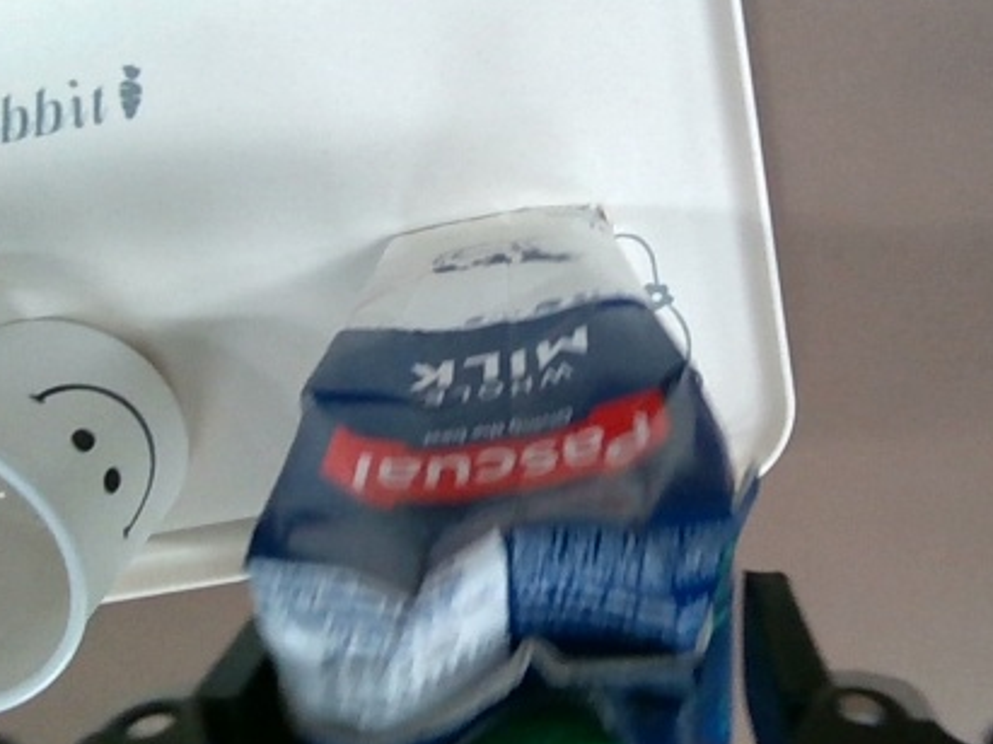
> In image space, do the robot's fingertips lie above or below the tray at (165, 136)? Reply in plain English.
The robot's fingertips appear below the tray at (165, 136) in the picture.
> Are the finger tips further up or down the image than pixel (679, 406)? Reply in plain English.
In the image, the finger tips appear further down.
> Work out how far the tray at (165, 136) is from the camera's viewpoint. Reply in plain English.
Its depth is about 29.8 cm.
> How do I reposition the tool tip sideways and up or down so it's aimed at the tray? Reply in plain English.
Translate 12.4 cm to the left and 8.5 cm up.
